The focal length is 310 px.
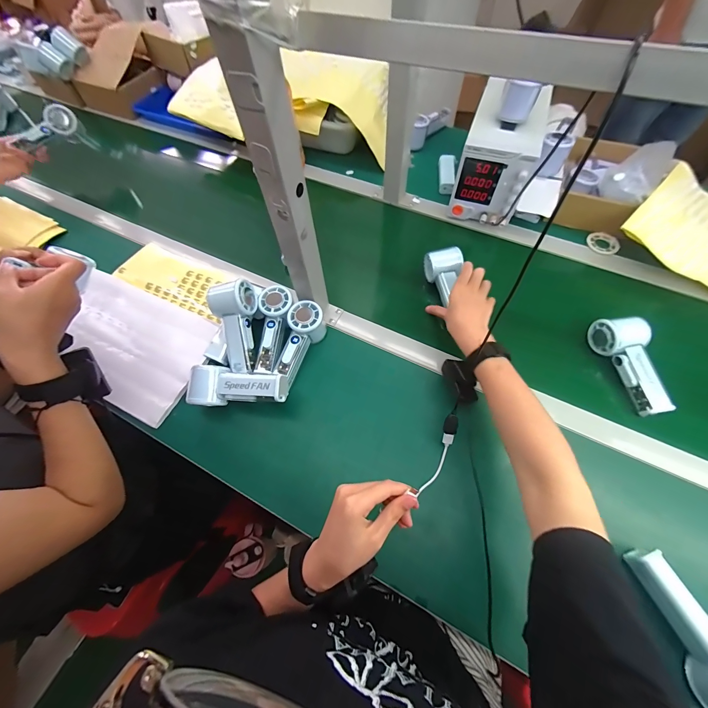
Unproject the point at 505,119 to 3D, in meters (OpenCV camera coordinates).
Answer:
(0.273, -0.424, 0.562)

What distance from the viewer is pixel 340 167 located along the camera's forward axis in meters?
0.833

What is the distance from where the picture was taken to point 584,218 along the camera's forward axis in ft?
2.041

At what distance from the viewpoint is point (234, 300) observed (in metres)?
0.483

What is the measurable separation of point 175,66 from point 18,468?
47.86 inches

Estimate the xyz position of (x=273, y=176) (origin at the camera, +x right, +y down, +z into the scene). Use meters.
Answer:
(-0.086, -0.189, 0.332)

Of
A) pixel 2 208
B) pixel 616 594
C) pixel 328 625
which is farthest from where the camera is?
pixel 2 208

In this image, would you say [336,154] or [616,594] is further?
[336,154]

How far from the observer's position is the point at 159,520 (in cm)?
58.9

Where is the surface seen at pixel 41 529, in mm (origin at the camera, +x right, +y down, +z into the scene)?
(-337, 190, 337)

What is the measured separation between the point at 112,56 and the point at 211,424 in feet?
3.843

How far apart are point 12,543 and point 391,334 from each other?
549 millimetres

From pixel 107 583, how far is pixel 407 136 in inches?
37.59

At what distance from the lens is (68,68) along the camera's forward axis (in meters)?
0.927

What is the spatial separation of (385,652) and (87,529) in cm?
39.0

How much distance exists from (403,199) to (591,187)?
1.235ft

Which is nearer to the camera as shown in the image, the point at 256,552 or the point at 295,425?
the point at 295,425

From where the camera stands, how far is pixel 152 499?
0.581 meters

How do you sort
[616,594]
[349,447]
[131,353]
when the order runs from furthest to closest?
[131,353], [349,447], [616,594]

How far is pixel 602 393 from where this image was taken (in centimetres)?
51.8

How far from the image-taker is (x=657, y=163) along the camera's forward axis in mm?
610

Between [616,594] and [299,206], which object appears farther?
[299,206]

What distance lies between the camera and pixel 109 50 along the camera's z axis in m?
0.907
